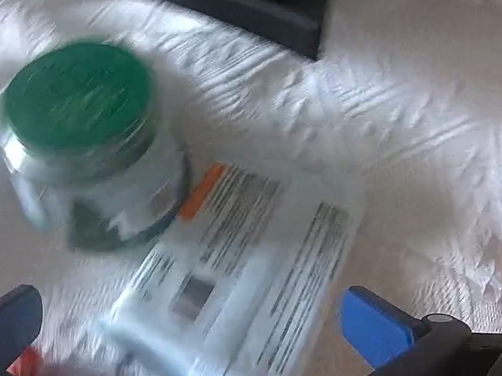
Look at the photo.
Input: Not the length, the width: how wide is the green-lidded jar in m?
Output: 0.067
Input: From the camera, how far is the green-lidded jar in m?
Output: 0.166
